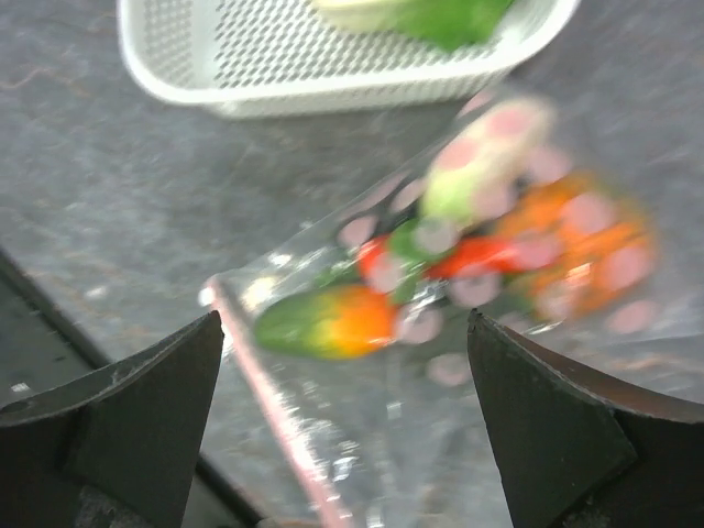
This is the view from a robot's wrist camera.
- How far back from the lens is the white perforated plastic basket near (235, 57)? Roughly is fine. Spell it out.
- Seventeen inches.
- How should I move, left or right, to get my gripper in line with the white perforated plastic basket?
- Left.
